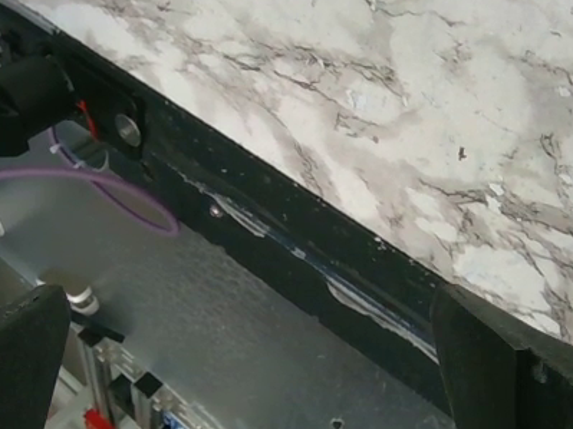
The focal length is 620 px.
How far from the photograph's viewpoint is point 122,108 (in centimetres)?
50.4

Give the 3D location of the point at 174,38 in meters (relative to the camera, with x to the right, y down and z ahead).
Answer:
(-0.077, -0.121, 0.427)

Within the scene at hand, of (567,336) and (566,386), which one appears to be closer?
(566,386)

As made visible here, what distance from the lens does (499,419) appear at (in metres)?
0.108

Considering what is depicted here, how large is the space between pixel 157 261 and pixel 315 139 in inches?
12.11

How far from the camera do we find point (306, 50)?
35.9 centimetres

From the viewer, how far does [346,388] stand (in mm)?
548

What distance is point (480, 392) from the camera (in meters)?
0.117

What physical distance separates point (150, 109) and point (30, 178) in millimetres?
318

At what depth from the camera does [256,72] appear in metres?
0.396

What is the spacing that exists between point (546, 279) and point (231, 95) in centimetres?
22.8

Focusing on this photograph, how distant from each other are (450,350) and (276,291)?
0.399 metres

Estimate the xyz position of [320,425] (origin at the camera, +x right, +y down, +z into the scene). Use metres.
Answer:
(0.034, 0.212, 0.624)

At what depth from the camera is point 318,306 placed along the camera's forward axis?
0.499 metres

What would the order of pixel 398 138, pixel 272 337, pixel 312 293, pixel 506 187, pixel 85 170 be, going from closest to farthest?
pixel 506 187
pixel 398 138
pixel 312 293
pixel 272 337
pixel 85 170

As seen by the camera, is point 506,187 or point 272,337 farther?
point 272,337

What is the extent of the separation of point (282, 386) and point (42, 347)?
20.49 inches

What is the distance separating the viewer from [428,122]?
1.100ft

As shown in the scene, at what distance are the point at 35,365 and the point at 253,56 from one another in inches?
11.64

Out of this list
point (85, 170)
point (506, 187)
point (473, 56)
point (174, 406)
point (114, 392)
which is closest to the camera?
point (473, 56)

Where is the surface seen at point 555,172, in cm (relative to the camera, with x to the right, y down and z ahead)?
(13.1, -2.0, 30.5)

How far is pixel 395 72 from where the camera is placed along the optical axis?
0.330 meters

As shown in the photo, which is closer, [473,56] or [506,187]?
[473,56]
